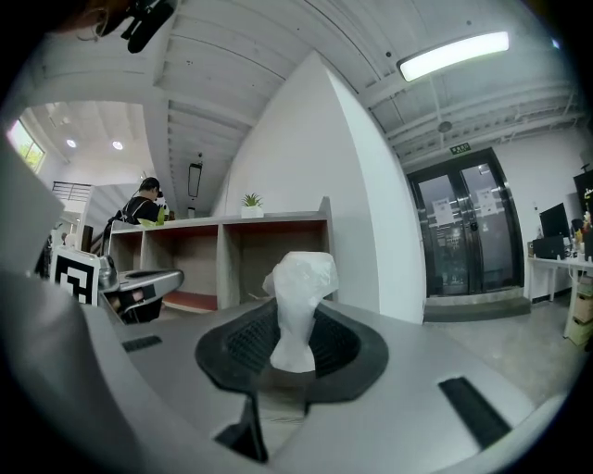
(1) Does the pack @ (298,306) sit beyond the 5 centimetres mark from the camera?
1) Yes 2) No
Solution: 1
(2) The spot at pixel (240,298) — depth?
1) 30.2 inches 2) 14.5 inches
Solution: 2
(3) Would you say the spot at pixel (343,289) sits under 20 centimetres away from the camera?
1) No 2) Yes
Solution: 1
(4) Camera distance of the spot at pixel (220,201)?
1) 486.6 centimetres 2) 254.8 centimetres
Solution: 2
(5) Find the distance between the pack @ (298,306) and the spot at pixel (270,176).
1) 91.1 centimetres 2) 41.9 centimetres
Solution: 1
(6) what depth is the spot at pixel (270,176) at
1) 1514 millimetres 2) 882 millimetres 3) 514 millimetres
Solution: 2
